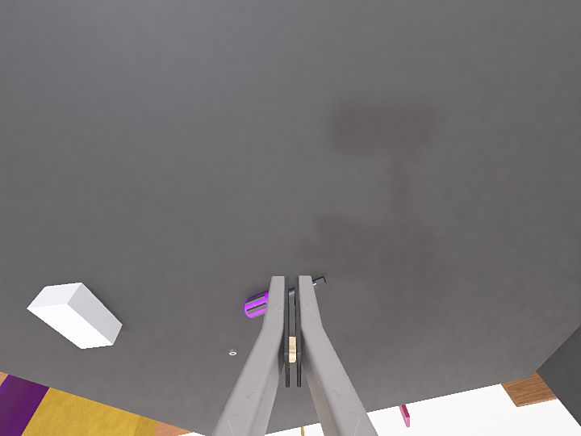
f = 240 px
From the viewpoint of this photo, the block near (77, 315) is 9.4 inches away.
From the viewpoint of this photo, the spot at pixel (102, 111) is 6.0 inches away.
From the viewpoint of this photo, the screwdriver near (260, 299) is 10.8 inches away.
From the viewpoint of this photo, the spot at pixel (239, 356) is 15.2 inches away.
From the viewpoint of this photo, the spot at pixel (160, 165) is 7.0 inches away.
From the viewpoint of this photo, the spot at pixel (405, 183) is 8.3 inches away.
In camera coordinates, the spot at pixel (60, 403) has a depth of 59.4 inches.
